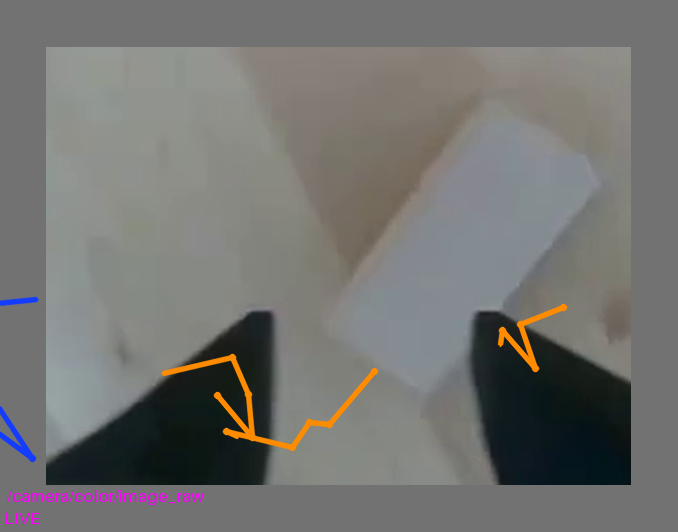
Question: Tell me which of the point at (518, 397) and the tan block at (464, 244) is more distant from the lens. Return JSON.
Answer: {"result": "tan block at (464, 244)"}

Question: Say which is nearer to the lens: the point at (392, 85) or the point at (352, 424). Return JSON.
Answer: {"result": "point at (392, 85)"}

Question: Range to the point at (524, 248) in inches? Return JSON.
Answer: {"result_in": 5.8}

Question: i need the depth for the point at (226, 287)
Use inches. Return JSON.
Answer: {"result_in": 6.5}

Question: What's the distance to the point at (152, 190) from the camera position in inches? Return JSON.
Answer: {"result_in": 6.4}

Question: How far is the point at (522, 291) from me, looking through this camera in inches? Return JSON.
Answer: {"result_in": 6.1}

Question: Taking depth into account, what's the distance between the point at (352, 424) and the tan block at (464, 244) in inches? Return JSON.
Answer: {"result_in": 2.2}

